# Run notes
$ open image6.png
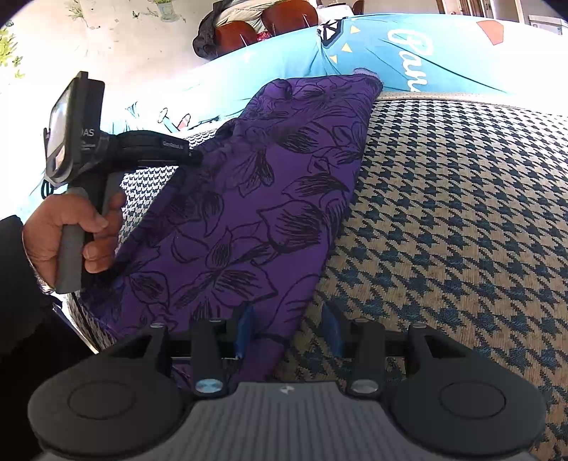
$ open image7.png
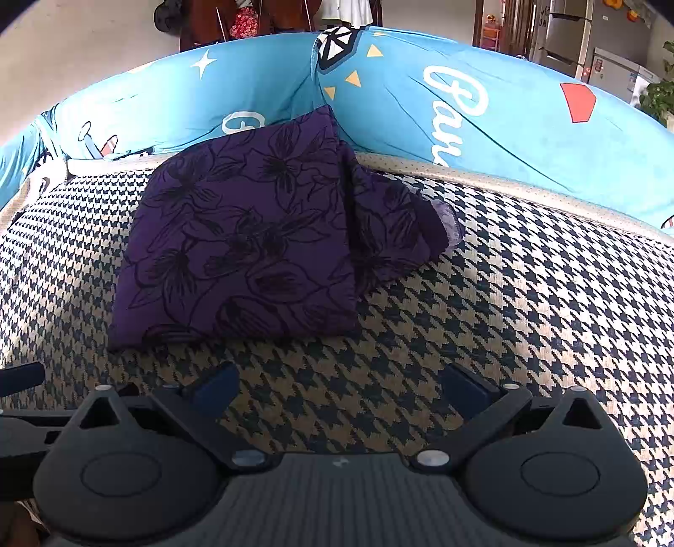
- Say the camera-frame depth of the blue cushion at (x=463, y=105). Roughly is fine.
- The distance from the camera to the blue cushion at (x=463, y=105) is 0.31 m.
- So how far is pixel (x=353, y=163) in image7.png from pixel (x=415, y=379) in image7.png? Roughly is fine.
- Pixel (x=353, y=163) in image7.png and pixel (x=415, y=379) in image7.png are 0.21 m apart.
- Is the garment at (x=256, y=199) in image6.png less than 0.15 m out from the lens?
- Nope.
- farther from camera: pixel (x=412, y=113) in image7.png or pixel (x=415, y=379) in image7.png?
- Ranking pixel (x=412, y=113) in image7.png and pixel (x=415, y=379) in image7.png by depth, the farther comes out as pixel (x=412, y=113) in image7.png.
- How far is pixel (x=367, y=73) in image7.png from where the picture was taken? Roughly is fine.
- From where the picture was taken, pixel (x=367, y=73) in image7.png is about 0.32 m away.
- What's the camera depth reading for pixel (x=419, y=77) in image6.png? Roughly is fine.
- The distance between the lens and pixel (x=419, y=77) in image6.png is 0.36 m.
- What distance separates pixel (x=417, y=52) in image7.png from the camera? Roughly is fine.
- Measured from the camera, pixel (x=417, y=52) in image7.png is 0.29 m away.
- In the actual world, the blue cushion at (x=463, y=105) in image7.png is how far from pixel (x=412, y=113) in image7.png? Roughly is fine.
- Pixel (x=412, y=113) in image7.png lies at a distance from the blue cushion at (x=463, y=105) in image7.png of about 0.07 m.
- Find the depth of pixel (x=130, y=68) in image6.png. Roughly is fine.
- The distance between the lens and pixel (x=130, y=68) in image6.png is 1.03 m.
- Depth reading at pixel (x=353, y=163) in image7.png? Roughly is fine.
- Looking through the camera, pixel (x=353, y=163) in image7.png is about 0.29 m away.
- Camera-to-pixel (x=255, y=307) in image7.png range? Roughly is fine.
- Pixel (x=255, y=307) in image7.png has a depth from the camera of 0.22 m.
